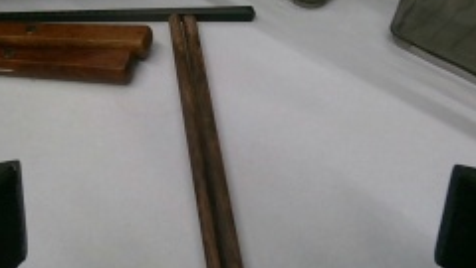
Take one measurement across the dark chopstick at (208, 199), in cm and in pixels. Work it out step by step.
True size ≈ 1.2 cm
Edges: (196, 202), (230, 196)
Apparent size = √((230 - 196)² + (202 - 196)²) = 35 px
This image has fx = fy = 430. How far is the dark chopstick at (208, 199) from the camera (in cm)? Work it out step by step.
Depth = focal length · true size / apparent size = 430 · 1.2 / 35 = 14.7 cm
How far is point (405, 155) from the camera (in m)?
0.17
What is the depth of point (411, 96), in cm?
18.5
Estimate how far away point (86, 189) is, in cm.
16.5
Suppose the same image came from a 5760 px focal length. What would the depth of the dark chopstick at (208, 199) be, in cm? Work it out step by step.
Depth = focal length · true size / apparent size = 5760 · 1.2 / 35 = 197.5 cm
